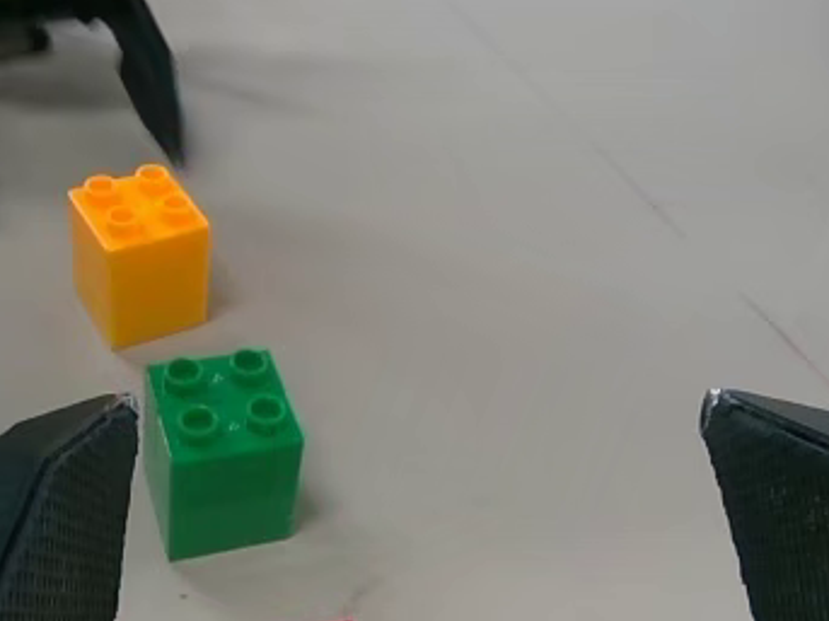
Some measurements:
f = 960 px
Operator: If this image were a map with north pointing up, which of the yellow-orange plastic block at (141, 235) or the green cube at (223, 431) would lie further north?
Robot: The yellow-orange plastic block.
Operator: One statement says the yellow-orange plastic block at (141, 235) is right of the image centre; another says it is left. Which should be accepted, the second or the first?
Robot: The second.
